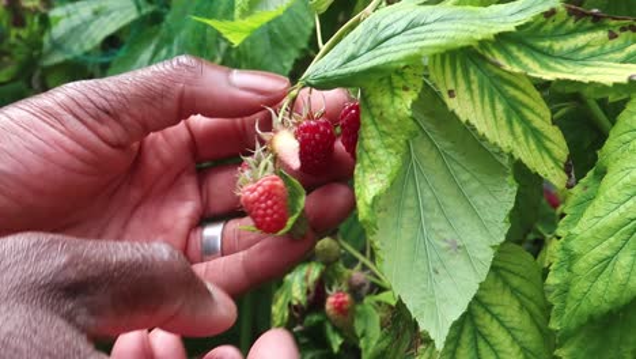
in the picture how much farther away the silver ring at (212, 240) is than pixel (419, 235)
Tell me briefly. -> Just about 5.8 inches.
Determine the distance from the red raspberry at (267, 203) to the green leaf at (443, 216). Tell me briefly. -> Around 2.8 inches.
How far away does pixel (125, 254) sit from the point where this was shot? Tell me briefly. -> 15.0 inches, roughly.
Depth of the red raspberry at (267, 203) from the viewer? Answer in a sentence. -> I'd say 17.2 inches.
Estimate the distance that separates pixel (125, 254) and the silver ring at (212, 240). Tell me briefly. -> approx 6.2 inches
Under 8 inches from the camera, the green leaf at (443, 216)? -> no
